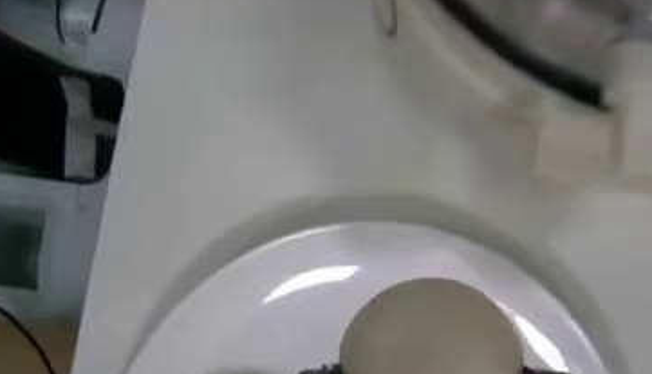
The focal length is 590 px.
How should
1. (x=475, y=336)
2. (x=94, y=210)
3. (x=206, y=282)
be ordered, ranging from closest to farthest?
(x=475, y=336) → (x=206, y=282) → (x=94, y=210)

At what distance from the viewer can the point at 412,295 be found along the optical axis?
0.739 feet

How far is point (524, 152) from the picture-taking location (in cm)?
39.1

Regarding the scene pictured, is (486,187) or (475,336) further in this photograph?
(486,187)

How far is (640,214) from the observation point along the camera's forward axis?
375 mm

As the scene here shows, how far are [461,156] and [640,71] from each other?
20.3 centimetres

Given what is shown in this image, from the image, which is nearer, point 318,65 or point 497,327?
point 497,327

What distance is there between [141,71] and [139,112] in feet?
0.096

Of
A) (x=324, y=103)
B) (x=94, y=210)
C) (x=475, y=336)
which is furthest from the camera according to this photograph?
(x=94, y=210)

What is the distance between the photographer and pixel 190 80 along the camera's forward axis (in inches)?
16.61

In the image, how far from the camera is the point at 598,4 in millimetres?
194

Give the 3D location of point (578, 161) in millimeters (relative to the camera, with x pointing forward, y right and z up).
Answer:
(254, 113, 12)

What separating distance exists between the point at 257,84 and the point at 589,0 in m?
0.260

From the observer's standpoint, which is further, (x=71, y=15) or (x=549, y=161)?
(x=71, y=15)

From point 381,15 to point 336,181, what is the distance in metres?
0.118

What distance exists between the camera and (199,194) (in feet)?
1.323

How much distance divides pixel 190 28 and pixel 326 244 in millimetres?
183

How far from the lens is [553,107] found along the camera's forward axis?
25.5 centimetres

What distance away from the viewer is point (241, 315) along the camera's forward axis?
1.194 feet

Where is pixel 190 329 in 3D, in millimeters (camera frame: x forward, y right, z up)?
(361, -80, -86)

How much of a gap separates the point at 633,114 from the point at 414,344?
114 mm

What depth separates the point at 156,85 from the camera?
16.66 inches

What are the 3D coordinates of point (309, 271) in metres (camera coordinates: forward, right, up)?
(0.364, -0.009, -0.052)
